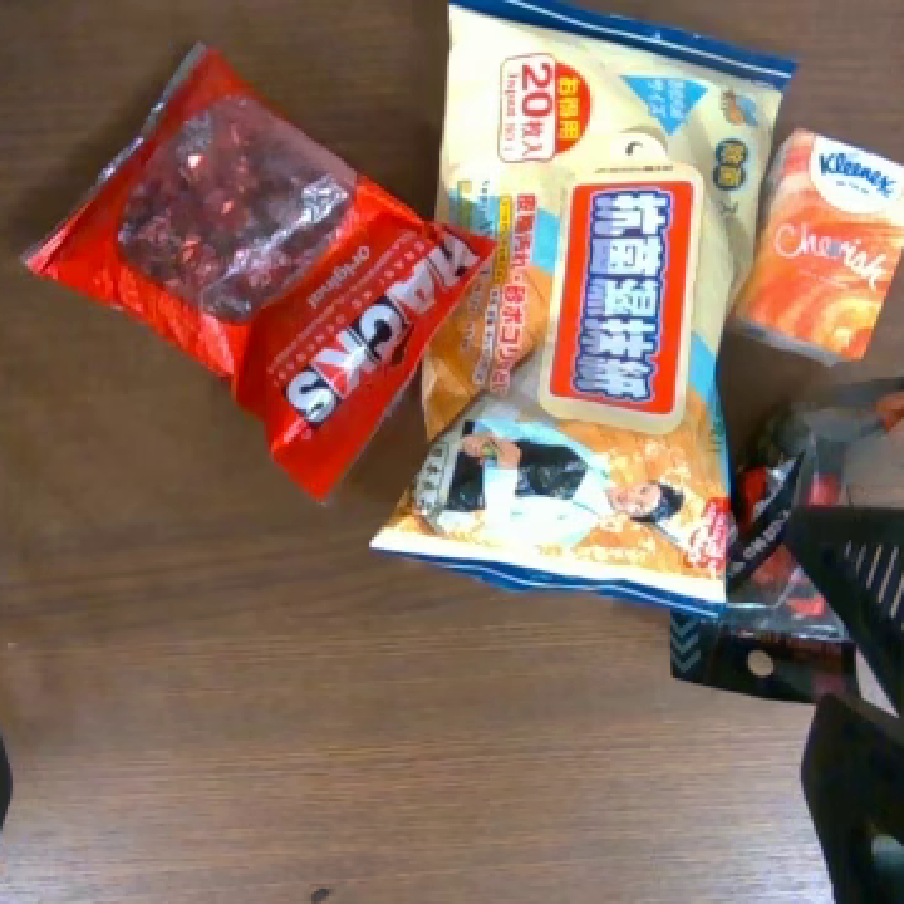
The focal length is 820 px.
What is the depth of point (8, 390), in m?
0.338
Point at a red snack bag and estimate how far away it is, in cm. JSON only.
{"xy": [264, 285], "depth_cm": 30.6}
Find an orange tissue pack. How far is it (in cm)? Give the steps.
Pixel: (832, 237)
Endpoints: (787, 346), (860, 149)
Apparent size = sqrt((860 - 787)^2 + (346 - 149)^2) = 210 px
Actual size ≈ 7.8 cm
Distance = focal length * actual size / apparent size = 820 * 7.8 / 210 = 30.5 cm
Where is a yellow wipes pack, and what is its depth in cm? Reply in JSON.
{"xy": [596, 317], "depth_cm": 29.2}
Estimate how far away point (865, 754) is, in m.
0.084
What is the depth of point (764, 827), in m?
0.331
